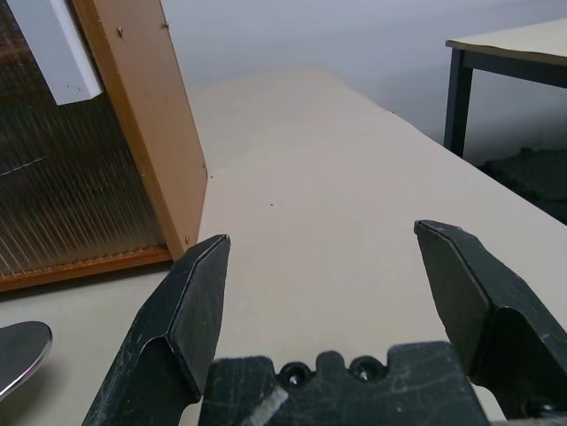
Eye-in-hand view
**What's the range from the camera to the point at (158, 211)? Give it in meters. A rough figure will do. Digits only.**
0.21

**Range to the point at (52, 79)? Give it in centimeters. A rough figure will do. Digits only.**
17

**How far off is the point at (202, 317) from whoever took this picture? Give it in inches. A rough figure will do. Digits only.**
3

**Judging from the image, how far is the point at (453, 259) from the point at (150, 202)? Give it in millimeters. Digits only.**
181

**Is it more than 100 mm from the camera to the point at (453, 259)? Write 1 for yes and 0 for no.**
0

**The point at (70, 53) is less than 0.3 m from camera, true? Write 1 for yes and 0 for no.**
1

